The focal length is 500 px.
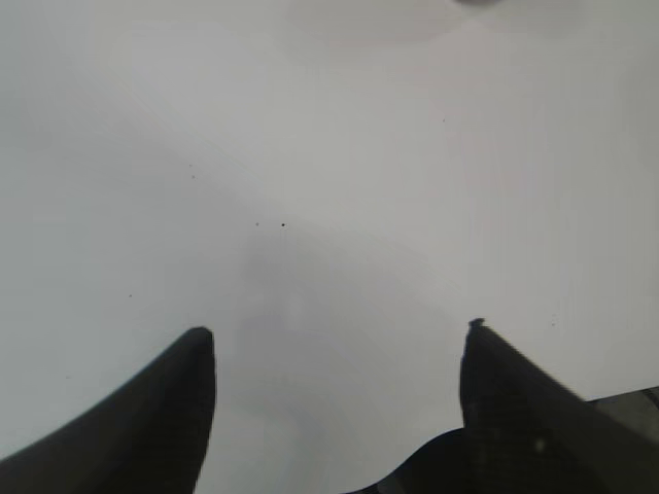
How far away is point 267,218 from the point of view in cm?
25.3

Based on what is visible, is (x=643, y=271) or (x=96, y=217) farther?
(x=643, y=271)

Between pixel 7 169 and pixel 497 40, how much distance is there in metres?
0.24

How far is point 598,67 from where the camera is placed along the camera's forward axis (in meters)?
0.27

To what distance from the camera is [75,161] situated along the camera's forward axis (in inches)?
9.10

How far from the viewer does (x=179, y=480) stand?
0.10m

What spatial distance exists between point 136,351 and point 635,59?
0.997 feet

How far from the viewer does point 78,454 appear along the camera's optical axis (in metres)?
0.07

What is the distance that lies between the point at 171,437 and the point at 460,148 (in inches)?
8.48

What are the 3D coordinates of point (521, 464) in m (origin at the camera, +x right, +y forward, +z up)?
(0.033, 0.089, -0.041)

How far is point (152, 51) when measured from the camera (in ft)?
0.76

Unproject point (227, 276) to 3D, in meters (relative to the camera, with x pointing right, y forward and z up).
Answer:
(-0.051, 0.254, -0.023)

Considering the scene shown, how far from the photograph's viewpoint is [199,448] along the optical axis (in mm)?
108

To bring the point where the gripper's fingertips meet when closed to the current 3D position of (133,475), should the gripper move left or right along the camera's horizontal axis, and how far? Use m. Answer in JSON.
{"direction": "left", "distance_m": 0.031}

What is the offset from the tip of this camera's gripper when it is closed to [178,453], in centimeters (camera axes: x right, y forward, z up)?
(-3.0, -2.5, -1.0)

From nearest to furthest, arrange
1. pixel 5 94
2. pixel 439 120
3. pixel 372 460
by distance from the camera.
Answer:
pixel 5 94
pixel 439 120
pixel 372 460

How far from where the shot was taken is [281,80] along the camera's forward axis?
243 millimetres

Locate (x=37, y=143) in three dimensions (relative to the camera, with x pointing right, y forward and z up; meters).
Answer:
(-0.129, 0.227, 0.039)

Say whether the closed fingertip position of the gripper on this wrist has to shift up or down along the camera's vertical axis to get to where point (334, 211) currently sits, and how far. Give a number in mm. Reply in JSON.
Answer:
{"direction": "up", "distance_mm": 41}

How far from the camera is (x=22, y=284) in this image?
0.773 feet

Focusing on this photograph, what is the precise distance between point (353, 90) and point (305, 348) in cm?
13.5

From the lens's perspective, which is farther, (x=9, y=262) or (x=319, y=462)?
(x=319, y=462)

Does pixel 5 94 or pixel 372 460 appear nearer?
pixel 5 94

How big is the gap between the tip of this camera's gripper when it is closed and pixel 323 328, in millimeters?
149

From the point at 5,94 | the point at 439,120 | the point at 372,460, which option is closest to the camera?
the point at 5,94

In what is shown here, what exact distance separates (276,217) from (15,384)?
146 mm

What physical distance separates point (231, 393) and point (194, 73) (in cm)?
16.0
